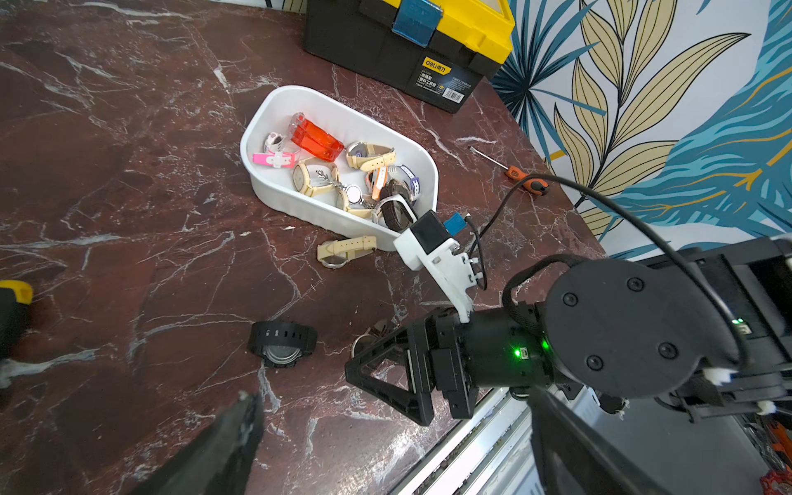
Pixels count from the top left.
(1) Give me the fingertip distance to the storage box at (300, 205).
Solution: 27.2cm.
